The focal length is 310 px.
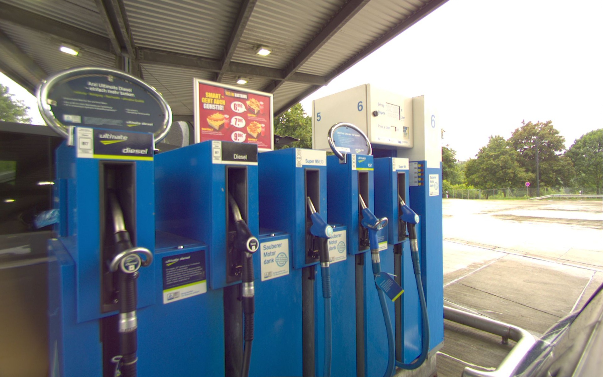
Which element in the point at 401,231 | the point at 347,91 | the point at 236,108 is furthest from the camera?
the point at 401,231

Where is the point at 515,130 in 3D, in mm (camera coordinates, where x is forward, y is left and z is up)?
(55067, -38572, 9307)

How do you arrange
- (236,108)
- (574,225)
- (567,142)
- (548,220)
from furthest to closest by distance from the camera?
(567,142)
(548,220)
(574,225)
(236,108)

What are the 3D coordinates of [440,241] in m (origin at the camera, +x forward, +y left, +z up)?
(8.54, -3.91, -1.50)

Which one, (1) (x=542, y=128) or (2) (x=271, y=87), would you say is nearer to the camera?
(2) (x=271, y=87)

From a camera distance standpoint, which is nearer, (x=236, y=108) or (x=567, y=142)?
(x=236, y=108)

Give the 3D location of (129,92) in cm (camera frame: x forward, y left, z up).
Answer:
(103, 56, 29)

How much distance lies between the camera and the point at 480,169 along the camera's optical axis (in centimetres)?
5495

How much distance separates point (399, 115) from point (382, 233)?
8.53 metres

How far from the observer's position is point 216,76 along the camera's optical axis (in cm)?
149

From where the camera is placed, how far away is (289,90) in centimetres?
151

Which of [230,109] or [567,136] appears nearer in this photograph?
[230,109]

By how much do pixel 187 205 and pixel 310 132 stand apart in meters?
1.30

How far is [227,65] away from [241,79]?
147 mm

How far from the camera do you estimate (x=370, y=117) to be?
2.00 m

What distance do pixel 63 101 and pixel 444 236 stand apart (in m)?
15.5

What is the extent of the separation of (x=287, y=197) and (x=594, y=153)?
64425mm

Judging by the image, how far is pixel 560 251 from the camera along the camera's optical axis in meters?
7.11

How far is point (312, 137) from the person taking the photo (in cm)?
154

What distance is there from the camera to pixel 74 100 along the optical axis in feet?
44.0

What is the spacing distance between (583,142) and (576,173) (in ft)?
15.7

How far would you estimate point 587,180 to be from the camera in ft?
160

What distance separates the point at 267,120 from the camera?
6.03 feet
